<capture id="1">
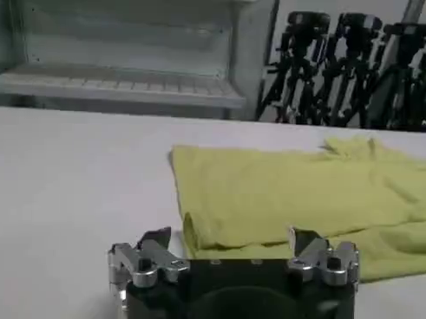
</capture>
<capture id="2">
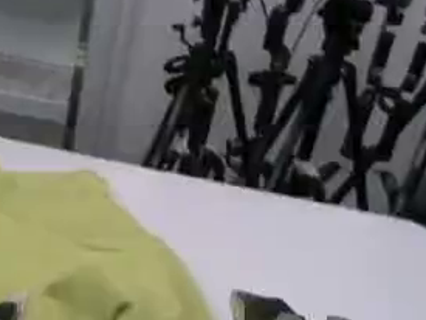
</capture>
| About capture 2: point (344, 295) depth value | 40.9 centimetres |
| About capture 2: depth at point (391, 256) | 50.8 centimetres |
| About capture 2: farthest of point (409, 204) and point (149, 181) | point (409, 204) |
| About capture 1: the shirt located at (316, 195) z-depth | 37.8 centimetres |
